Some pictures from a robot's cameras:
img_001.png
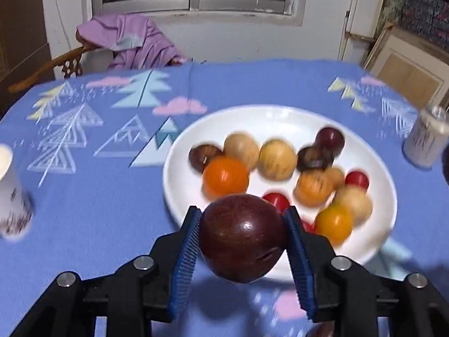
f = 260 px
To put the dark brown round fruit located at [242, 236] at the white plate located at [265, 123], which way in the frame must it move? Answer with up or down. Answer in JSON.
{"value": "up"}

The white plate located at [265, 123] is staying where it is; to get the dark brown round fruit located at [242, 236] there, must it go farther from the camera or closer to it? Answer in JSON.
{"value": "farther"}

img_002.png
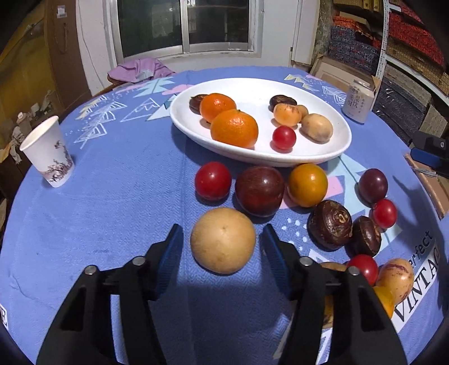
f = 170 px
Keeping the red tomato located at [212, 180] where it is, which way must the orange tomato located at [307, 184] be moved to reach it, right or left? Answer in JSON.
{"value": "left"}

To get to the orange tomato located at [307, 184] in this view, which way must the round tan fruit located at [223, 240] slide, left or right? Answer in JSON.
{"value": "right"}

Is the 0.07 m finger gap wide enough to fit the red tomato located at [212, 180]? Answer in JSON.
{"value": true}

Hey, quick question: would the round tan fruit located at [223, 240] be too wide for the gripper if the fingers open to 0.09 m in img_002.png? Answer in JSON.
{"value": false}

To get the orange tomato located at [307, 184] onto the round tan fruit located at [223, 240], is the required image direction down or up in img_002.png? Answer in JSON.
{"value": "down"}

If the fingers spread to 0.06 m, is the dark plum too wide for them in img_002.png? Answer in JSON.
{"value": false}

